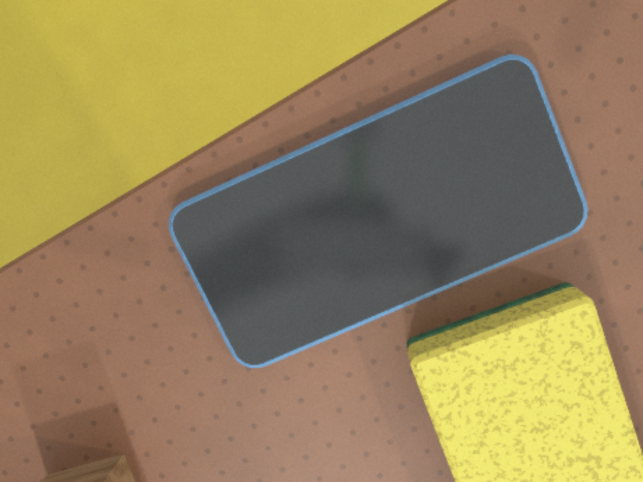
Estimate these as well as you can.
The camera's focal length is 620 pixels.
Please give distance of the point at 389,220 from the phone at 382,213. [millimetres]
4 millimeters
depth from camera for the sponge at 536,429
[millimetres]
231 millimeters
Can you tell how far the phone at 382,213 is from the camera? [millimetres]
236 millimeters
